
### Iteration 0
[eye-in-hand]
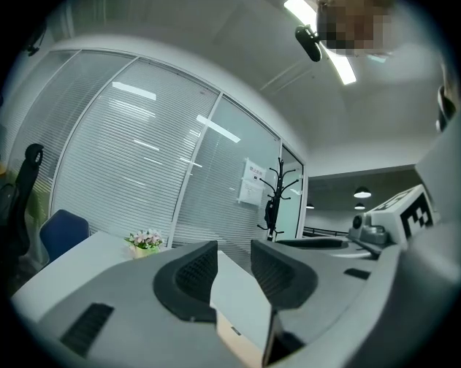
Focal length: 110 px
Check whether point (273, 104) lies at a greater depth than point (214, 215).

Yep

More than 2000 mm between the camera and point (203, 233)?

Nope

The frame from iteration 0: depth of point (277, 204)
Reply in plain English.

Point (277, 204) sits 953 mm from the camera.


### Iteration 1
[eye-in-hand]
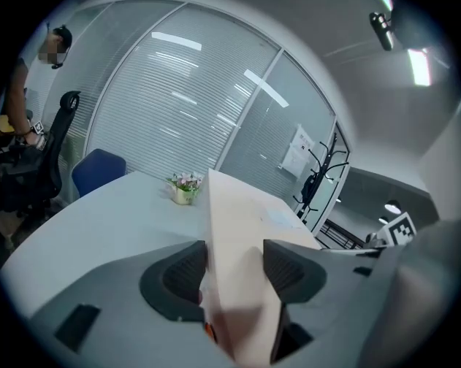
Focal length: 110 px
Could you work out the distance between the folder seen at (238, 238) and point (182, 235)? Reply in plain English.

The estimated distance from point (182, 235) to the folder seen at (238, 238) is 339 mm.


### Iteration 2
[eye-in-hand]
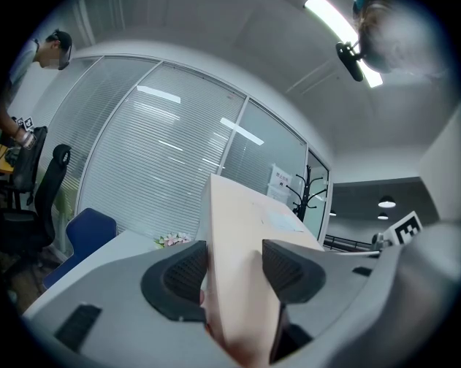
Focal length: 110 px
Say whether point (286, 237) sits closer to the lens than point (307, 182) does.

Yep

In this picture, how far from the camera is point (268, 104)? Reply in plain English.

The distance between the lens and point (268, 104) is 1203 mm.

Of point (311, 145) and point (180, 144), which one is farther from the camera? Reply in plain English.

Of point (180, 144) and point (311, 145), the more distant from the viewpoint is point (311, 145).

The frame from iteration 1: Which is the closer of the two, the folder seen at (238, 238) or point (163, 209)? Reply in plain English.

Comparing the folder seen at (238, 238) with point (163, 209), the nearer to the camera is the folder seen at (238, 238).

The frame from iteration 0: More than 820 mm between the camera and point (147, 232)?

Nope

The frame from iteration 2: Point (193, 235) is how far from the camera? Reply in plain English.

The camera sees point (193, 235) at a depth of 794 mm.

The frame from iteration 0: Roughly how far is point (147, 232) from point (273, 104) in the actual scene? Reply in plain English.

Point (273, 104) lies at a distance from point (147, 232) of about 2355 mm.

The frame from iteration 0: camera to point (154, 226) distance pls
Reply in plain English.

Seen from the camera, point (154, 226) lies at a depth of 682 mm.

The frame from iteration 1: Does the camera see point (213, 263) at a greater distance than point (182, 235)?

Nope

